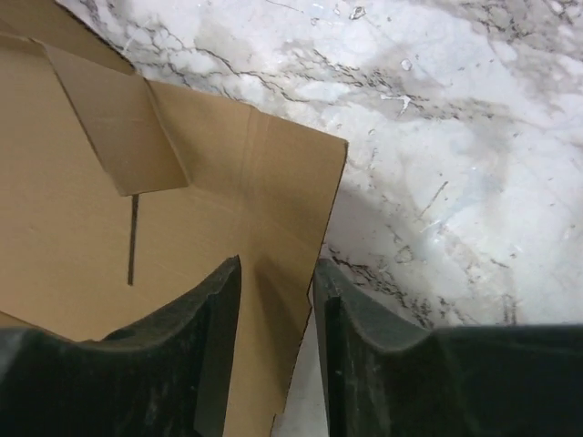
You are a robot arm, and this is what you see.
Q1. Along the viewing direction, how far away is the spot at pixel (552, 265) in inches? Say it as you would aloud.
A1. seven inches

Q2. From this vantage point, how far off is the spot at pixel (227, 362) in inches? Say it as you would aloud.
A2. five inches

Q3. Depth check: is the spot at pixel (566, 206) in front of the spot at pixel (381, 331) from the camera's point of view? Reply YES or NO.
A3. NO

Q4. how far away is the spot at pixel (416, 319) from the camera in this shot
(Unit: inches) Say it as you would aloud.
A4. seven inches

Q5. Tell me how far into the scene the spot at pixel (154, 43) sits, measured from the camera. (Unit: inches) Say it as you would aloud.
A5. nine inches

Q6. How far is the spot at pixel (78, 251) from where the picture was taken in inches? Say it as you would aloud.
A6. eight inches

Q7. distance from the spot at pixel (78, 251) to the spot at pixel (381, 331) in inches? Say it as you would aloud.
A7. eight inches

